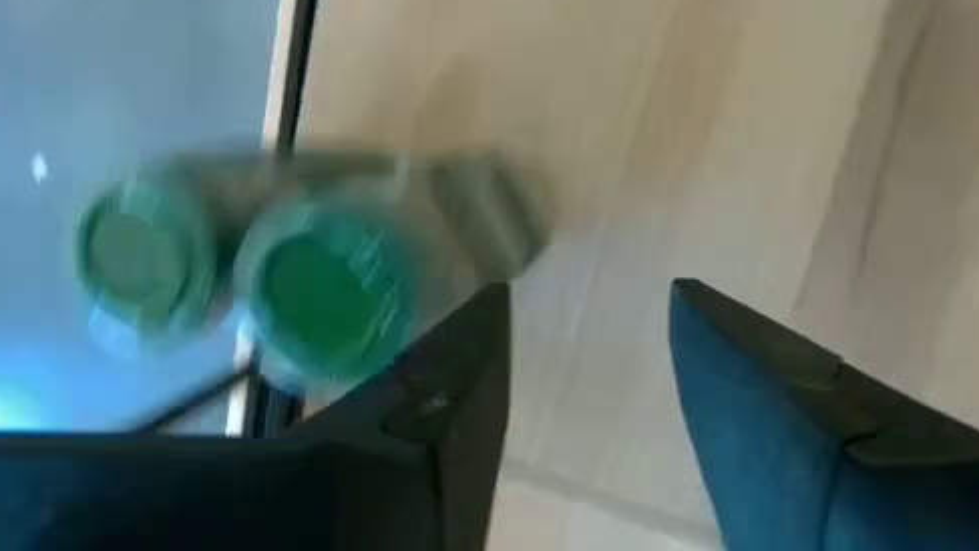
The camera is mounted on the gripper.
The lateral offset of the green-lidded jar near (x=149, y=236) from the gripper fingertips is 95 millimeters to the left.
The remaining forward travel before the fingers are even with the green-lidded jar near (x=149, y=236) is 37 millimeters.
